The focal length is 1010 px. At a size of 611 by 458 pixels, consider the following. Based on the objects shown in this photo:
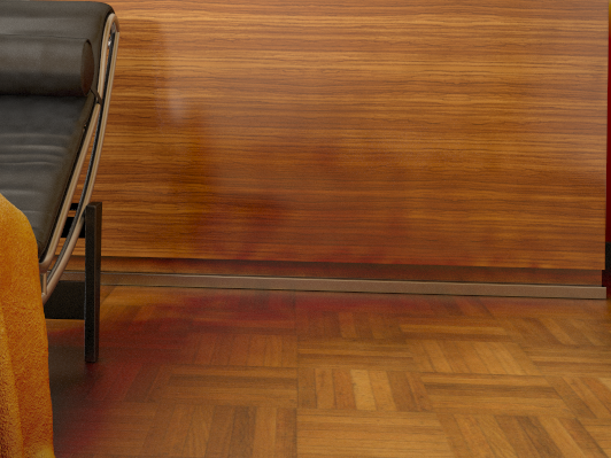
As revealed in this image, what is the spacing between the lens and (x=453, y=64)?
2903 mm

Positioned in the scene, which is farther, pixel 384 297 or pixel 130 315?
pixel 384 297

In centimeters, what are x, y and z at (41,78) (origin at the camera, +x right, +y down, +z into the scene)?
(-57, -32, 214)

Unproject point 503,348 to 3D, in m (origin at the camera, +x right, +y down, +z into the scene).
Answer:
(0.46, 0.27, 2.47)

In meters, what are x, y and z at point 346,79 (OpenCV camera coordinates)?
(0.12, -0.43, 2.91)

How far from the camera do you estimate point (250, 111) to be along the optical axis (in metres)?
2.92

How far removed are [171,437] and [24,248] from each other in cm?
45

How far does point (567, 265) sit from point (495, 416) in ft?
3.60

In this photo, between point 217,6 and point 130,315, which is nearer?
point 130,315

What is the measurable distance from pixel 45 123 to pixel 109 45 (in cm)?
44

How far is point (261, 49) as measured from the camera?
289 centimetres

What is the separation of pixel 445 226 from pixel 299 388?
3.31ft

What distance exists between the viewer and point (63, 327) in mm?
2513

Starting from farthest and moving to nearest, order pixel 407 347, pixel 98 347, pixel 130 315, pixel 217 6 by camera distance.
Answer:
pixel 217 6 → pixel 130 315 → pixel 407 347 → pixel 98 347

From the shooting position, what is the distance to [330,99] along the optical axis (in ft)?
9.56

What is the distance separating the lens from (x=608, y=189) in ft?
11.2

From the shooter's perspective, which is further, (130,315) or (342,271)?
(342,271)

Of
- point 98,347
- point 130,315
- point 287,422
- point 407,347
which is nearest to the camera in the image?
point 287,422

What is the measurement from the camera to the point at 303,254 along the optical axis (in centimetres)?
298

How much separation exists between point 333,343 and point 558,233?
2.88 ft

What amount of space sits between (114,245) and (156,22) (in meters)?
0.66

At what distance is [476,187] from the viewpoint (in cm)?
296

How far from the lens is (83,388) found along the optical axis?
2.06m
